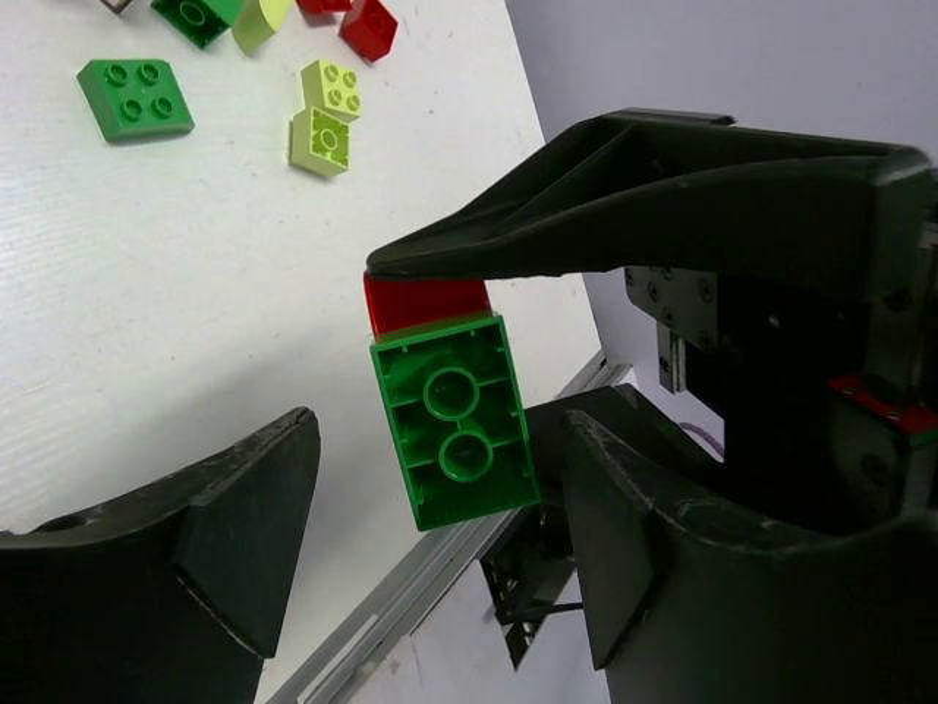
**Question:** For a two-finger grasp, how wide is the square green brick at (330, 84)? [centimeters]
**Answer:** 4.0 cm

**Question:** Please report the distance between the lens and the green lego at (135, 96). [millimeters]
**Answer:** 276 mm

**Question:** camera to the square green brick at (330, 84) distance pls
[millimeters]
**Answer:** 374 mm

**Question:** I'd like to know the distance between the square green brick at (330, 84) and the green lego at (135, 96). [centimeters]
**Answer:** 13.3 cm

